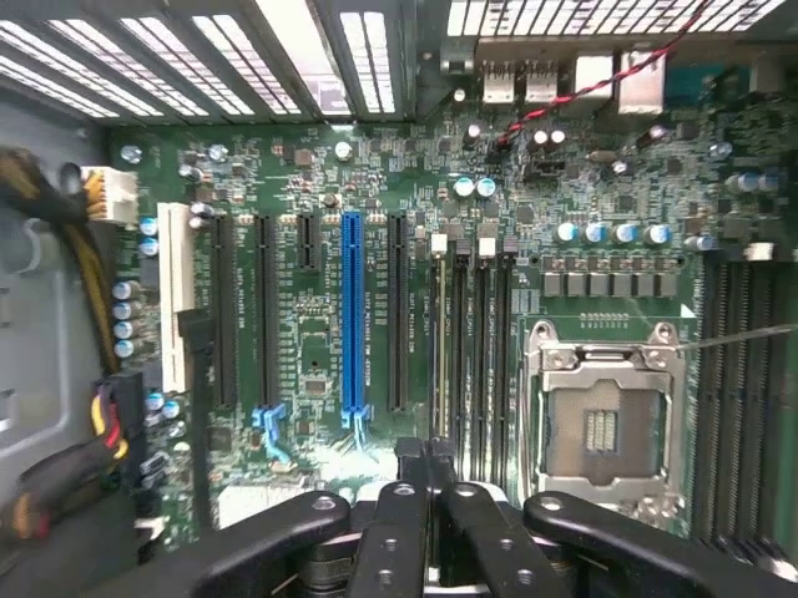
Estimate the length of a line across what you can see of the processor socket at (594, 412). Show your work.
Real span ≈ 7.1 cm
Endpoints: (532, 411), (684, 415)
Span in the image = √((684 - 532)² + (415 - 411)²) = 152 px
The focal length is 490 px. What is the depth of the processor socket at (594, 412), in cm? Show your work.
Depth = focal length · real span / span in the image = 490 · 7.1 / 152 = 22.9 cm
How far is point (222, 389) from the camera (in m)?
0.230
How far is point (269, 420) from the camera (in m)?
0.222
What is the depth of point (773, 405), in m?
0.226
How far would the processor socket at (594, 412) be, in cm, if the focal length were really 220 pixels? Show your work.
Depth = focal length · real span / span in the image = 220 · 7.1 / 152 = 10.3 cm
